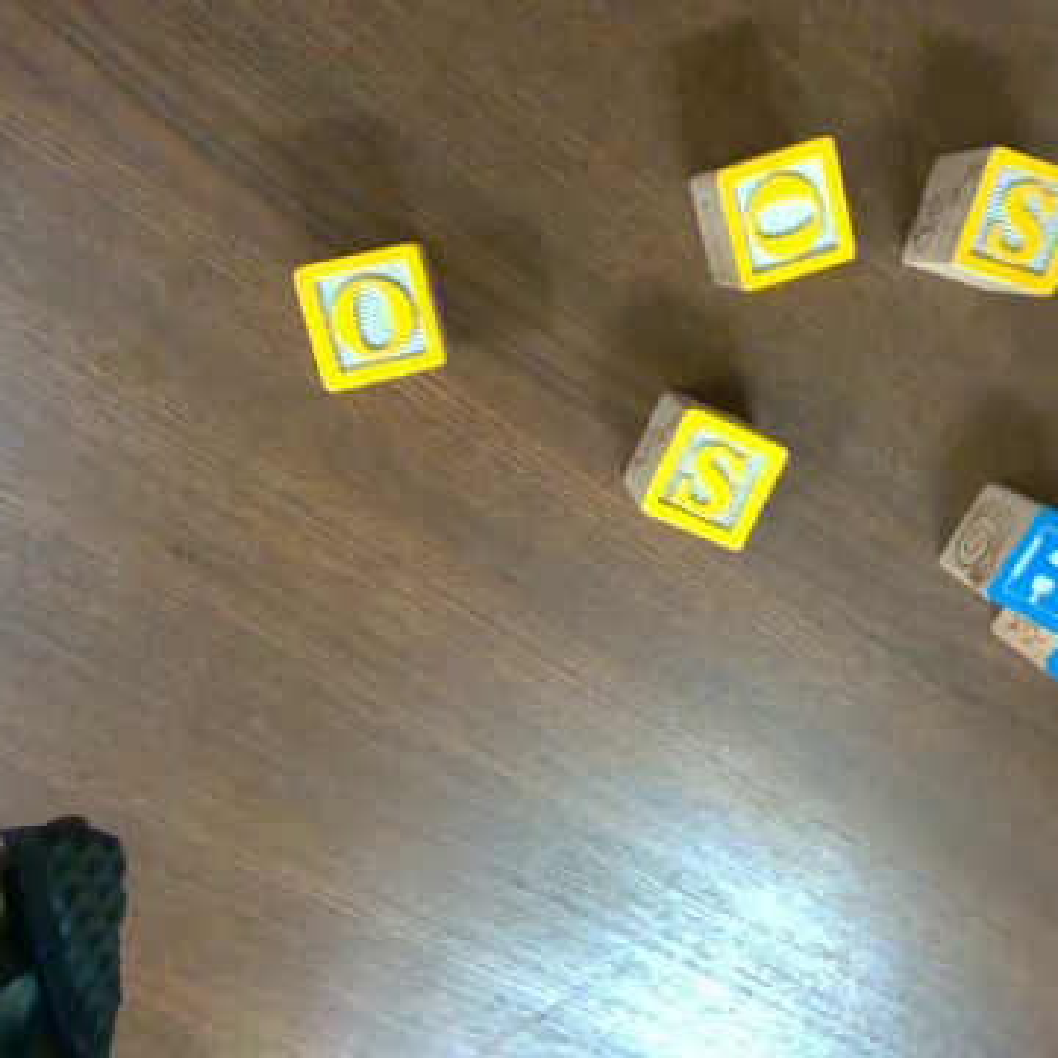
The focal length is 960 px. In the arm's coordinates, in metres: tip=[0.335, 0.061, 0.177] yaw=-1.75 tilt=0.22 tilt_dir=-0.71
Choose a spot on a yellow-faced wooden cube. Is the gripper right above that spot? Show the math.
Yellow-faced wooden cube: at (709, 465)
Going straight down, the gripper lands at: (513, 474)
Gap right in the picture ≈ 0.049 m
Gap up in the picture ≈ 0.009 m
Picture right, in the arm's axes = (cos(yaw), sin(yaw)) = (cos(-1.75), sin(-1.75)) = (-0.178, -0.984)
Picture up, in the arm's axes = (-sin(yaw), cos(yaw)) = (0.984, -0.178)
Move = gap right · picture right + gap up · picture up = 0.049 · (-0.178, -0.984) + 0.009 · (0.984, -0.178) = (0.000, -0.050) m
Target = tip + move = (0.335, 0.061) + (0.000, -0.050) = (0.335, 0.011) m
Length of the move = √(0.000² + (-0.050)²) = 0.050 m
Lined up (within 0.02 m)? 0.050 ≥ 0.02, so no
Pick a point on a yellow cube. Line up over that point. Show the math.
Yellow cube: at (368, 307)
Going straight down, the gripper lands at: (513, 474)
Gap right in the picture ≈ -0.036 m
Gap up in the picture ≈ 0.048 m
Picture right, in the arm's axes = (cos(yaw), sin(yaw)) = (cos(-1.75), sin(-1.75)) = (-0.178, -0.984)
Picture up, in the arm's axes = (-sin(yaw), cos(yaw)) = (0.984, -0.178)
Move = gap right · picture right + gap up · picture up = -0.036 · (-0.178, -0.984) + 0.048 · (0.984, -0.178) = (0.054, 0.027) m
Target = tip + move = (0.335, 0.061) + (0.054, 0.027) = (0.389, 0.088) m
Length of the move = √(0.054² + 0.027²) = 0.060 m
Lined up before the move (within 0.02 m)? 0.060 ≥ 0.02, so no
